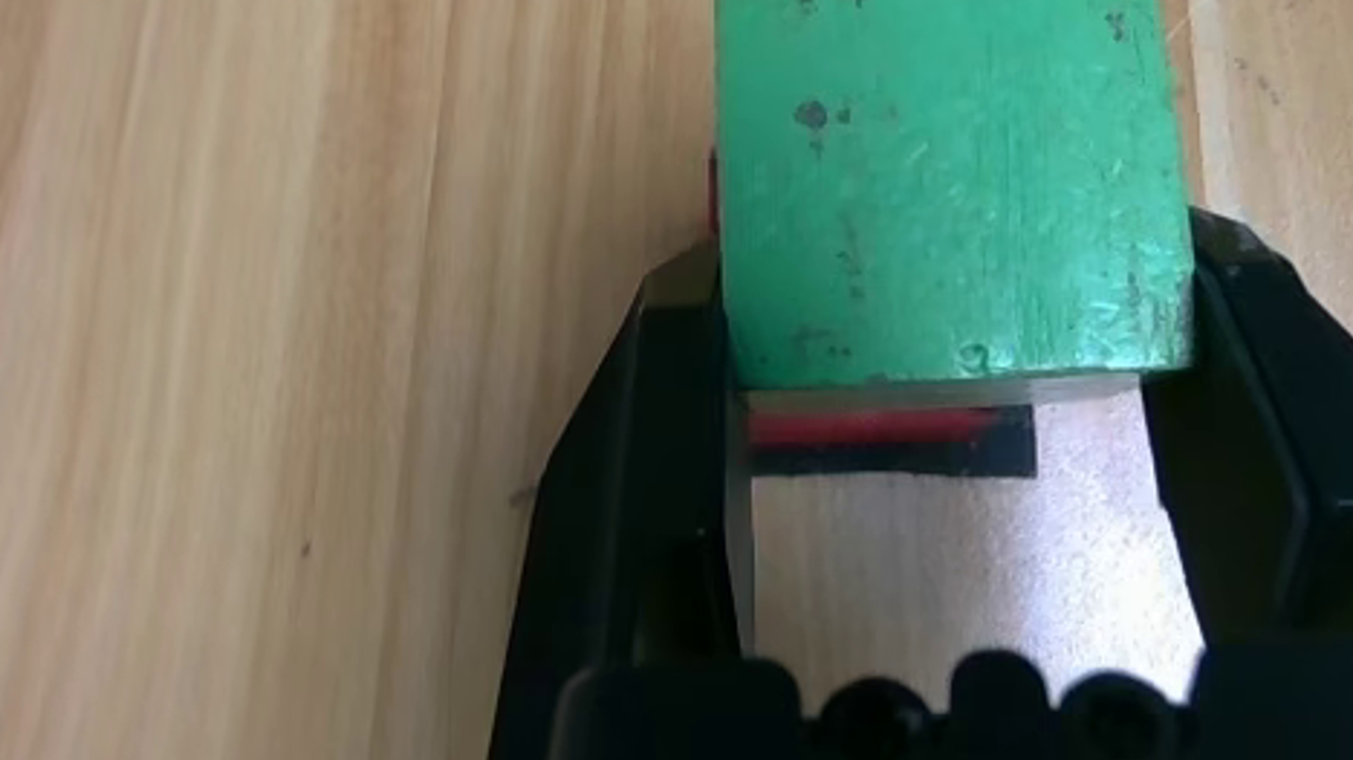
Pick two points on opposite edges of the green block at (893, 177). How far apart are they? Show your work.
Actual size ≈ 4.5 cm
Edge pixels: (718, 187), (1180, 163)
Apparent size = √((1180 − 718)² + (187 − 163)²) = 463 px
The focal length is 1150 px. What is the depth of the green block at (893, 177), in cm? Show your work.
Depth = focal length × actual size / apparent size = 1150 × 4.5 / 463 = 11.2 cm
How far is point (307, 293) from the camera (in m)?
0.203
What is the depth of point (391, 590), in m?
0.187
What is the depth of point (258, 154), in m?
0.211
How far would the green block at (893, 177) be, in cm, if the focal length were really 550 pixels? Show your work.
Depth = focal length × actual size / apparent size = 550 × 4.5 / 463 = 5.3 cm
